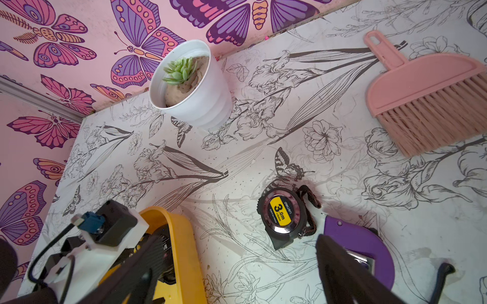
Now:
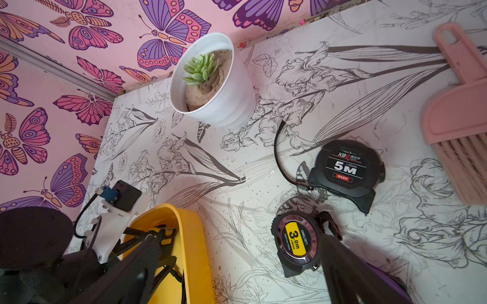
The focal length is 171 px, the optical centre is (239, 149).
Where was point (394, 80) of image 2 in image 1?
[342, 73]
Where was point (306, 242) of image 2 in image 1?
[290, 212]
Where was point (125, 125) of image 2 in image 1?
[96, 143]
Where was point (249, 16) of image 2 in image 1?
[221, 33]
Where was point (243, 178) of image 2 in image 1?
[226, 172]
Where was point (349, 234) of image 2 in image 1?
[326, 202]
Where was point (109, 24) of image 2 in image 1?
[82, 41]
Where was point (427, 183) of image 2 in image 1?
[378, 147]
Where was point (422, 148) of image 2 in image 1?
[371, 120]
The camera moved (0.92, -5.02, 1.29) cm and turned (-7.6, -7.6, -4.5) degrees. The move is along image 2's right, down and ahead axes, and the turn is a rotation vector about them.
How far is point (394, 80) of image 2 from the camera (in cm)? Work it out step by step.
In image 1: (342, 73)
Lens distortion: small, but non-square pixels can throw off triangulation
Depth by eye ≈ 22.5 cm
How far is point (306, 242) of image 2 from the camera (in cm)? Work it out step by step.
In image 1: (290, 212)
Lens distortion: small, but non-square pixels can throw off triangulation
Depth by eye ≈ 19.9 cm
